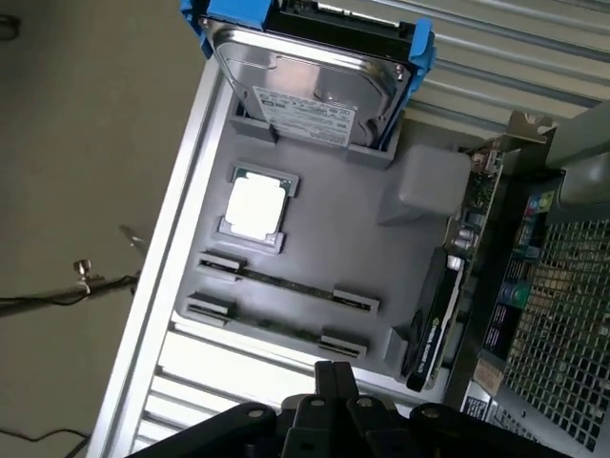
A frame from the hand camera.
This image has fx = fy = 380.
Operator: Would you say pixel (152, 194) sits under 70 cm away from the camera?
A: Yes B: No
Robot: B
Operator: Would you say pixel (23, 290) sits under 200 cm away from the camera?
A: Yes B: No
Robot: A
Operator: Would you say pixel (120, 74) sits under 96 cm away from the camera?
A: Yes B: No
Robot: B
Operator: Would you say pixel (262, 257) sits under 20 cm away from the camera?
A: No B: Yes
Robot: A
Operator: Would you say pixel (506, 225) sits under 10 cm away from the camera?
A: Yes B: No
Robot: B
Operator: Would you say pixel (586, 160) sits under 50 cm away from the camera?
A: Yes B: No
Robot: A
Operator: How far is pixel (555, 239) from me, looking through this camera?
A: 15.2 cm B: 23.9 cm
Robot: B
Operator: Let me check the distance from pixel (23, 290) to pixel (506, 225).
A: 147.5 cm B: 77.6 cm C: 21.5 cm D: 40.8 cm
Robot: A
